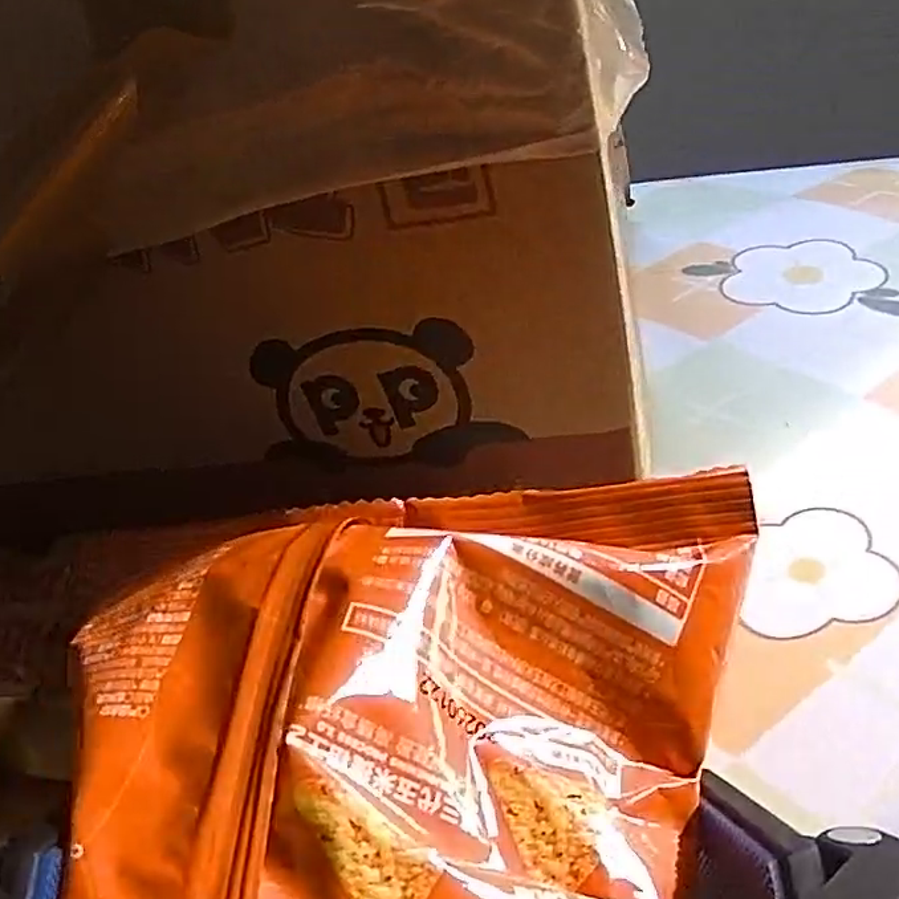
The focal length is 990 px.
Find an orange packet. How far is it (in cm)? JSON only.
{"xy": [389, 755], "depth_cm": 10.4}
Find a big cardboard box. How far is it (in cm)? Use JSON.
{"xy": [5, 245], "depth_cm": 14.9}
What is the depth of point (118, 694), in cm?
11.4
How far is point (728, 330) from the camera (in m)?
0.284
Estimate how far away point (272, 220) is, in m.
0.180
